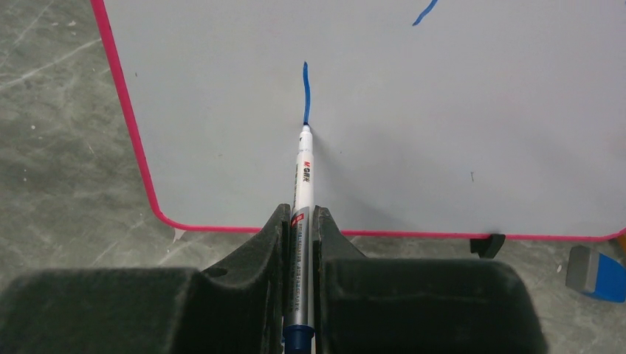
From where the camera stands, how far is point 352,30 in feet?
0.554

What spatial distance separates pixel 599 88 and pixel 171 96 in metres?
0.263

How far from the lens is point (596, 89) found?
201 mm

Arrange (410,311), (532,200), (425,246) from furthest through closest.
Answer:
(425,246) > (532,200) > (410,311)

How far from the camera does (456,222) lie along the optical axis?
0.270 meters

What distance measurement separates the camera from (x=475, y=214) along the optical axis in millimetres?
266

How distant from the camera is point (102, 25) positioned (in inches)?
6.27

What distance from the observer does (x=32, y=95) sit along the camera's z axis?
0.268 metres

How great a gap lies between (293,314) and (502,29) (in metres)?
0.179

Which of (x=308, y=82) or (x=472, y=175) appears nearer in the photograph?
(x=308, y=82)

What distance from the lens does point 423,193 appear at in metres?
0.247

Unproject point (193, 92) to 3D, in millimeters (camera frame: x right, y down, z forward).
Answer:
(-73, -48, 184)

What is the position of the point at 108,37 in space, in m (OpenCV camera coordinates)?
(-0.108, -0.071, 0.163)

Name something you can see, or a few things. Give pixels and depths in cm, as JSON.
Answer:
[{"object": "short blue upright stroke", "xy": [305, 91], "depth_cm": 18.9}, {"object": "silver marker", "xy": [303, 177], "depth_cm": 15.7}]

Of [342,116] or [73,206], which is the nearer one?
[342,116]

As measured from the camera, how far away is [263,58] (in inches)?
6.88

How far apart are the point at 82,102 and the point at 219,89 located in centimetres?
17.4

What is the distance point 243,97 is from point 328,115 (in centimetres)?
5.2
